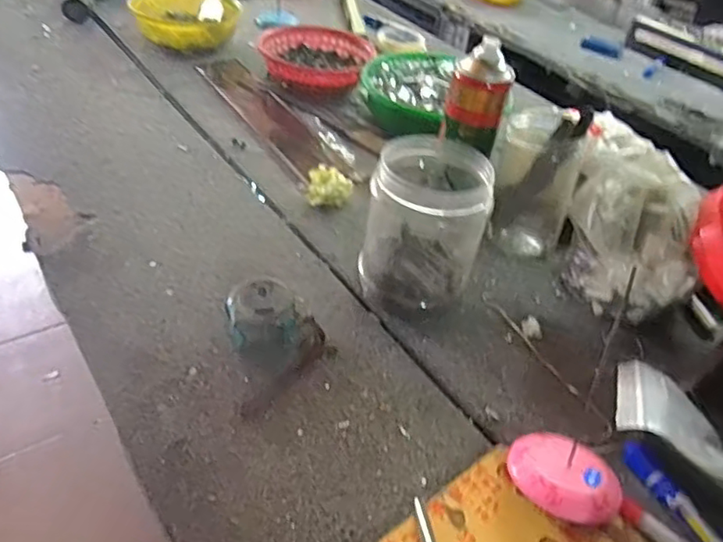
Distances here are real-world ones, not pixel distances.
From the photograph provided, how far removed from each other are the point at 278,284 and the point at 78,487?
1221 mm

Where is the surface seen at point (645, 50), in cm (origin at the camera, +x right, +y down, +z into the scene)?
(73.7, -57.3, 154.2)

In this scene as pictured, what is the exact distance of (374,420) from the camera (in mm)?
513

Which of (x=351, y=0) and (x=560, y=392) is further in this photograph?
(x=351, y=0)

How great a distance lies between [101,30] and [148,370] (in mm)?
836

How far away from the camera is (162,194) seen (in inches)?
29.31

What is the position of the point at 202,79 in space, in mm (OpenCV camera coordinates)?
(-265, -320, 991)

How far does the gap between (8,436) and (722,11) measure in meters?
2.124

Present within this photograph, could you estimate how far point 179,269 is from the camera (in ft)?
2.095

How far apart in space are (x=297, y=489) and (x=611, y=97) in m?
1.278

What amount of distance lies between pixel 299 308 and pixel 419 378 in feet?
0.456

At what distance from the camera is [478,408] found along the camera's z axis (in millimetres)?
531

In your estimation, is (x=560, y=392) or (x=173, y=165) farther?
(x=173, y=165)

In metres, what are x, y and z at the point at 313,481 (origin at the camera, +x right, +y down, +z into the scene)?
(-0.038, 0.165, 0.465)

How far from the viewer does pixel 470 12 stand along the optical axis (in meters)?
1.758

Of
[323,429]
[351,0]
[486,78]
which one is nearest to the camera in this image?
[323,429]

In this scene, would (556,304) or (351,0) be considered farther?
(351,0)

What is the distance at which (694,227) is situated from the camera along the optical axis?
57.7cm

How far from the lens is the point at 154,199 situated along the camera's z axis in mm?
737

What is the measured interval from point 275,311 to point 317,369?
67mm

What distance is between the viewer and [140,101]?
3.010ft

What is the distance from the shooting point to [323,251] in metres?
0.682

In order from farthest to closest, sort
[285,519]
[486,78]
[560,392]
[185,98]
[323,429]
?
[185,98] → [486,78] → [560,392] → [323,429] → [285,519]
